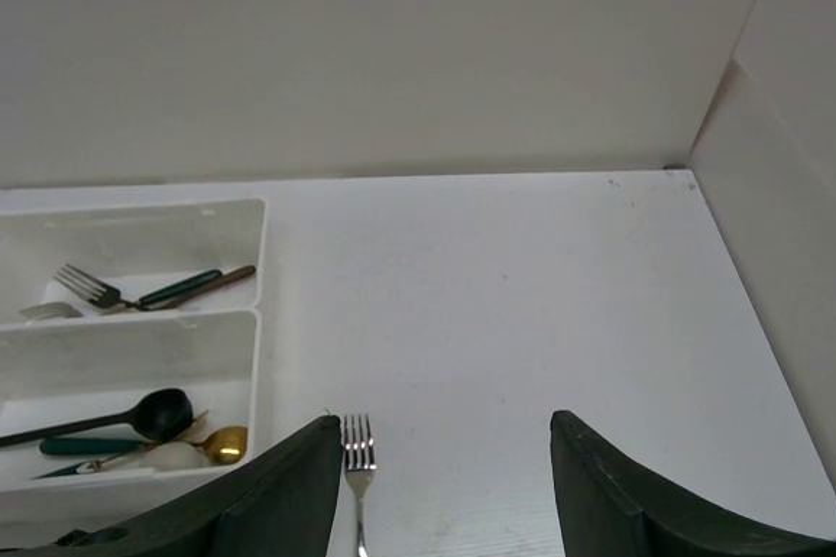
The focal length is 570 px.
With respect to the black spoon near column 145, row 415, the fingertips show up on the right side of the frame.
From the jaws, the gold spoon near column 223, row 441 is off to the left as seen in the photo.
